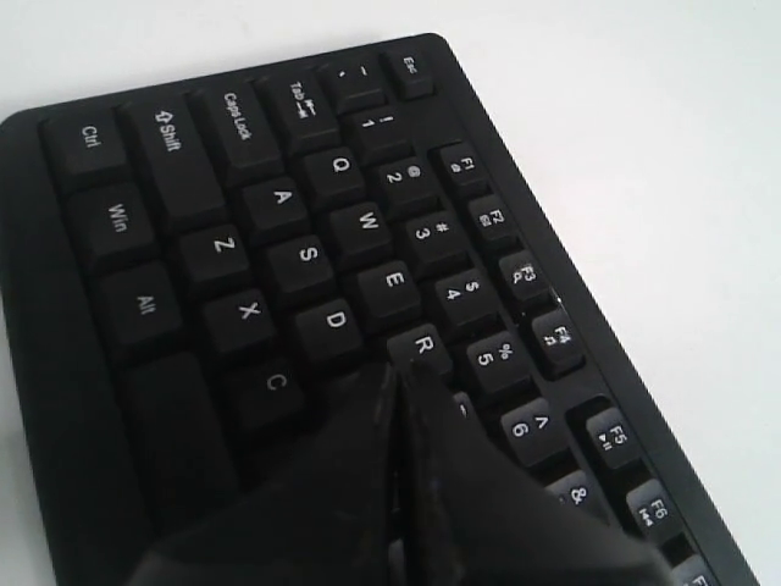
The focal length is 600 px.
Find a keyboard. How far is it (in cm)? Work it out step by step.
Pixel: (226, 238)
Edge pixels: (24, 412), (597, 308)
Span in pixels = √((597 − 24)² + (412 − 308)²) = 582 px
True span ≈ 14.6 cm
Distance = focal length × true span ÷ span in pixels = 600 × 14.6 ÷ 582 = 15.1 cm
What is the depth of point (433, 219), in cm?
17.0
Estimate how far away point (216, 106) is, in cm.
16.9
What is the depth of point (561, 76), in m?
0.240
